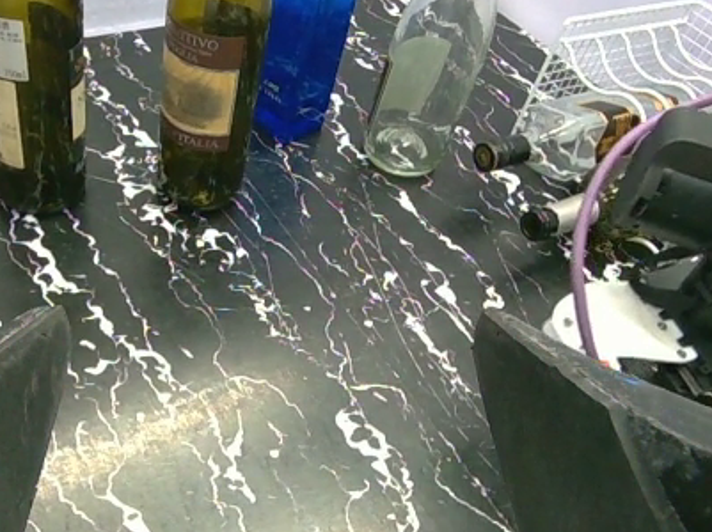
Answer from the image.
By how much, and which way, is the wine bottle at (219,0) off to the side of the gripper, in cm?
Approximately 3.9 centimeters to the left.

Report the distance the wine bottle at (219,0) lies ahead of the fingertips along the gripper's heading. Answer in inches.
Looks like 13.3 inches.

